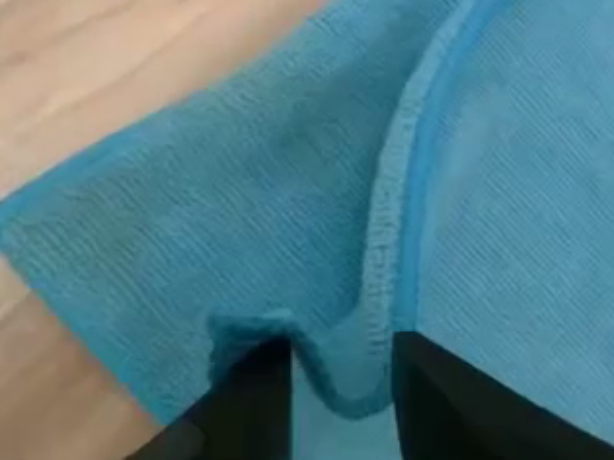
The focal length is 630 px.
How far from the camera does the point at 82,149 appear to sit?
15.2cm

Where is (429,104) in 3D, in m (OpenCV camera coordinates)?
(0.034, -0.035, 0.182)

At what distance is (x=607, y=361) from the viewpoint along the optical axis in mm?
198

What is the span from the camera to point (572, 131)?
200 millimetres

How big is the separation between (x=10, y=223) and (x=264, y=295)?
0.06 metres

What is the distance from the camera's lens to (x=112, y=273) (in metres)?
0.15

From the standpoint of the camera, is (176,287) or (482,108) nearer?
(176,287)

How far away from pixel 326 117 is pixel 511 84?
61 millimetres

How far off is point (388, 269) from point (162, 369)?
0.210 ft

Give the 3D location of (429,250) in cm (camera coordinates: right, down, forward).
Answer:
(3.4, 0.6, 18.0)

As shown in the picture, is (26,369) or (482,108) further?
(482,108)

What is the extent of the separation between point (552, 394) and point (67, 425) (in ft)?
0.45

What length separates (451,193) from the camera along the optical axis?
18.5 cm

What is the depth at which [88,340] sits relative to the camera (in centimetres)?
14.6

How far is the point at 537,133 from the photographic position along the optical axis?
0.643 feet

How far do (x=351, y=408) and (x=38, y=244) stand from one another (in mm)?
88

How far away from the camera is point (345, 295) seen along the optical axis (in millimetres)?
170

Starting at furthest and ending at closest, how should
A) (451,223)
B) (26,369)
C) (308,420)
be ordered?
(451,223) → (308,420) → (26,369)

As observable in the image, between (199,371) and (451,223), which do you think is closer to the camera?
(199,371)

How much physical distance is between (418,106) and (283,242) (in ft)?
0.18

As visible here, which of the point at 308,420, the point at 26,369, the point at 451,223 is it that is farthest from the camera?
the point at 451,223

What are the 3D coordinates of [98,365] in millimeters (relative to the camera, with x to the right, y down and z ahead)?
(-50, 33, 149)

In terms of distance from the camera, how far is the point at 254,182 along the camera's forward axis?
0.17m
